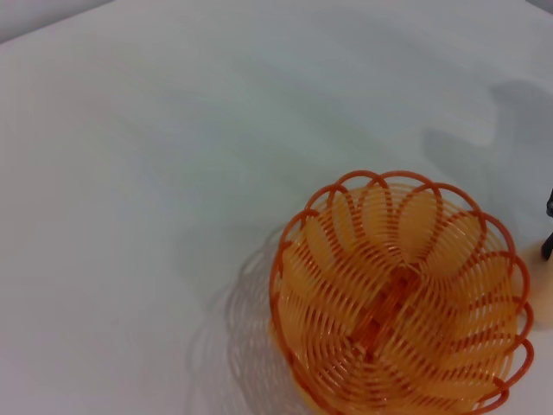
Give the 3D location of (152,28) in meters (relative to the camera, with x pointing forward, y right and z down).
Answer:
(0.448, -0.100, -0.153)

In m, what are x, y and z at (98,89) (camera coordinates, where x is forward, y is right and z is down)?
(0.379, -0.123, -0.086)

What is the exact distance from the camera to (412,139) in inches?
17.62

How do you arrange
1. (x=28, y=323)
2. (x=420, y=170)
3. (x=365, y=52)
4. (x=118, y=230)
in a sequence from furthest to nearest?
(x=365, y=52) > (x=420, y=170) > (x=118, y=230) > (x=28, y=323)

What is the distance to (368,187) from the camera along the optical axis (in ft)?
1.062

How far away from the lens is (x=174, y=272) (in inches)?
11.69

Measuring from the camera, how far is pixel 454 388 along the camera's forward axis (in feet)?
0.901

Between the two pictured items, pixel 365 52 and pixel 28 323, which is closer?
pixel 28 323

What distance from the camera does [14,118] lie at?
0.339 m

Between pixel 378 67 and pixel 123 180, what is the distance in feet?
0.960

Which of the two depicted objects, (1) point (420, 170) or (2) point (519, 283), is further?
(1) point (420, 170)

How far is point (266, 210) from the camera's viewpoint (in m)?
0.347

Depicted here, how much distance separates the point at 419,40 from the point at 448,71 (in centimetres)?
5.5

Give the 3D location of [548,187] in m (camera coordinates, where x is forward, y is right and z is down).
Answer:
(0.459, 0.239, -0.019)

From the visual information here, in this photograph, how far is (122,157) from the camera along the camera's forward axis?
342 millimetres

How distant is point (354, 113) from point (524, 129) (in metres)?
0.185

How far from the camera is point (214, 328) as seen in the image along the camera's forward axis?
11.08 inches

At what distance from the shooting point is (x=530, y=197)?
0.441 m

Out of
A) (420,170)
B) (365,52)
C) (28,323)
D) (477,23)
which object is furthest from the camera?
(477,23)

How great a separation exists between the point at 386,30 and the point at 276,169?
280 mm

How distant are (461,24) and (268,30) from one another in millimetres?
274

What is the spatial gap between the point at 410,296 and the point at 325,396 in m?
0.084

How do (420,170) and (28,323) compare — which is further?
(420,170)
